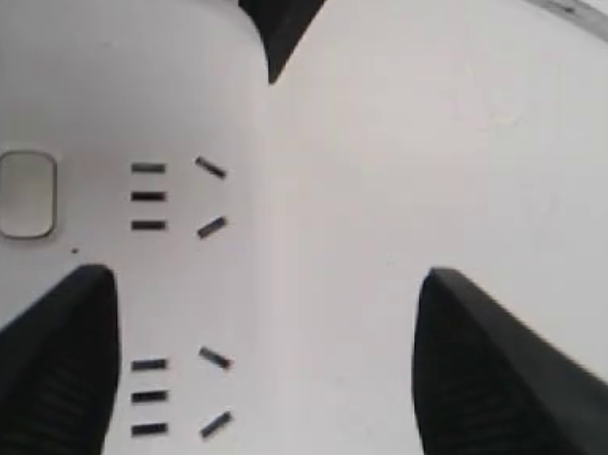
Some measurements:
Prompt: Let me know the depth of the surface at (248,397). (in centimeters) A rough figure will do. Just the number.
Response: 17

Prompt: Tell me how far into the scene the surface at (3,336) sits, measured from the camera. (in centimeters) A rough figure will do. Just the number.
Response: 9

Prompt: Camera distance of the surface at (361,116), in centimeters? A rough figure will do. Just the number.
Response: 22

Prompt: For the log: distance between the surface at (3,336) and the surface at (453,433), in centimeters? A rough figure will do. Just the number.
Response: 6

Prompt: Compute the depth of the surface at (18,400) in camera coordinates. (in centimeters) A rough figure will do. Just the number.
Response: 8

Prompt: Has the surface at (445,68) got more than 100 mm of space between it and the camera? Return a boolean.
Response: true

